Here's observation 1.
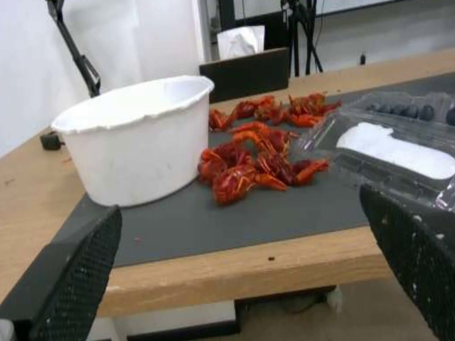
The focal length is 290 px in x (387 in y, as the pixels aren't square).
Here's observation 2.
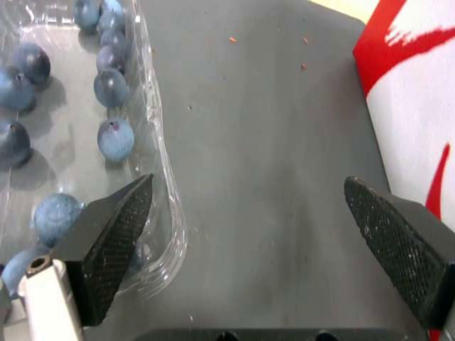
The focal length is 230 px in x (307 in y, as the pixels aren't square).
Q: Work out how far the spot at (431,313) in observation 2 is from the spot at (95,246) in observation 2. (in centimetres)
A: 10.8 cm.
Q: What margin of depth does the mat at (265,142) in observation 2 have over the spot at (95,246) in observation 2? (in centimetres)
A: 10.2 cm.
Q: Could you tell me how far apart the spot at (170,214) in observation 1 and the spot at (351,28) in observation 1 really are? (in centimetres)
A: 301.8 cm.
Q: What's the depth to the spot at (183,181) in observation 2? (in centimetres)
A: 14.7 cm.
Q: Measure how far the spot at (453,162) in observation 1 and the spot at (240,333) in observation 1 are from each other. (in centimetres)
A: 101.9 cm.
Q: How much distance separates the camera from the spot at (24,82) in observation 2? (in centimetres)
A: 13.9 cm.
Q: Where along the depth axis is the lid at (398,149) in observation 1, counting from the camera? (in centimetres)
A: 32.6 cm.
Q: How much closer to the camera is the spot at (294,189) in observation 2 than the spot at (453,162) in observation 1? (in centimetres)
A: 13.8 cm.
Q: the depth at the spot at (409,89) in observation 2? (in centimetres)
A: 15.6 cm.
